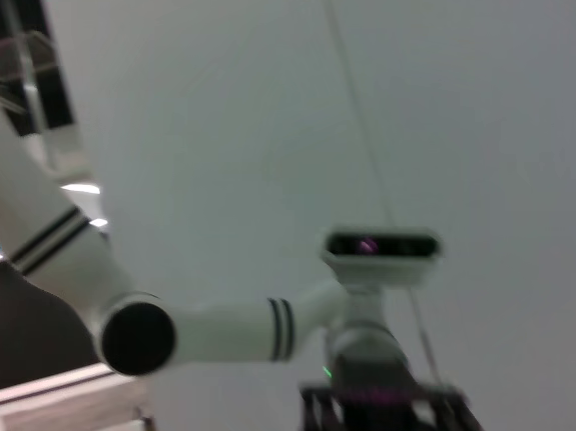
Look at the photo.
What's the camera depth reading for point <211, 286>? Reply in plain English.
Point <211, 286> is at a depth of 33.8 inches.
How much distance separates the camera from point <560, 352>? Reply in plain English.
The z-distance from the camera to point <560, 352> is 31.2 inches.
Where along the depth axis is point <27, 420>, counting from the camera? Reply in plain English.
The distance from the camera to point <27, 420> is 186.0 inches.
